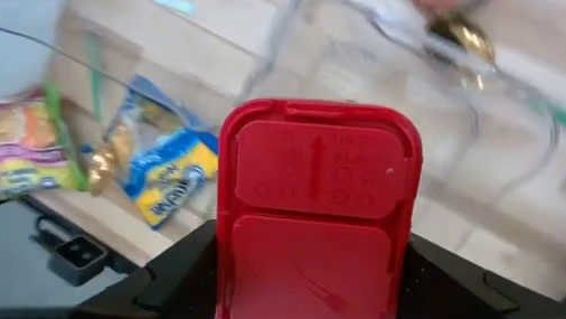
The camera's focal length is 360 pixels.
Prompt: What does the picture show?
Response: A red plastic object is held up close to the camera above a pale wooden surface, with colourful snack packets and clear plastic bags blurred behind it.

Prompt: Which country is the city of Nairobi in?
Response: Kenya

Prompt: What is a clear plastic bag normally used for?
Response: Holding or storing things

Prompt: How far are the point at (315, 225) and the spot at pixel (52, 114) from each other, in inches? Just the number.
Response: 15.1

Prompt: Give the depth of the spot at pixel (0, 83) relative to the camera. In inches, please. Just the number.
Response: 13.6

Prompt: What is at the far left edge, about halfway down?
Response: It is a colourful food packet with green, pink and yellow on it.

